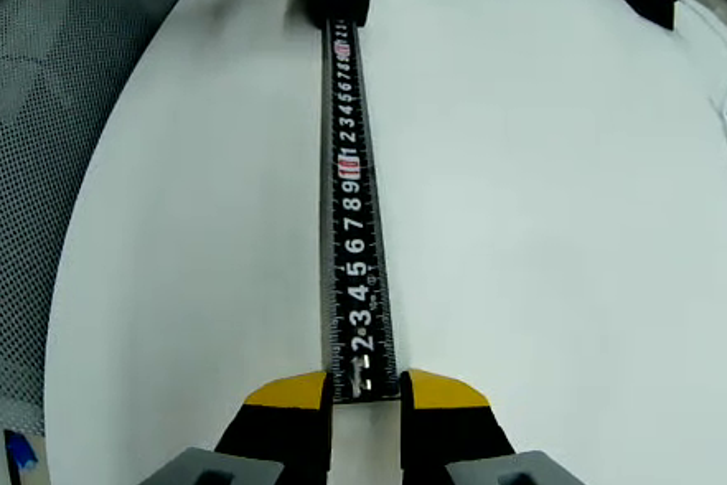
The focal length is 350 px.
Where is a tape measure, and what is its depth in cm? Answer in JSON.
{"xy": [360, 352], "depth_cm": 11.6}
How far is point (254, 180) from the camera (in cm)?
17.1
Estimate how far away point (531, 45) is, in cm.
23.6
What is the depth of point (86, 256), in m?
0.15
